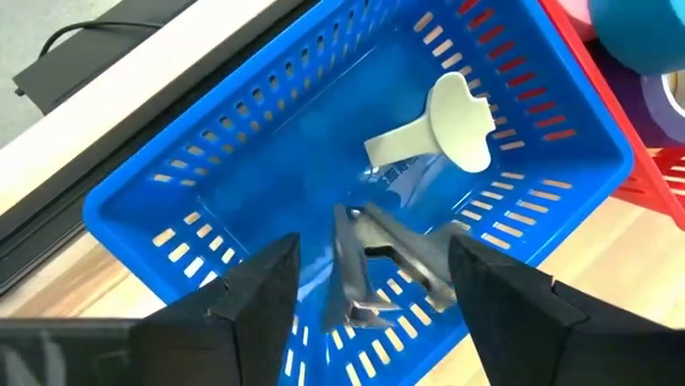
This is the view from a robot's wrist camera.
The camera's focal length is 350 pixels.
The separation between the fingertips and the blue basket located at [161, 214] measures 7.4 cm.
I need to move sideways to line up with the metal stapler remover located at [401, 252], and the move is 0.9 cm right.
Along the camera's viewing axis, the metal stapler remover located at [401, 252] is 11.5 cm out.
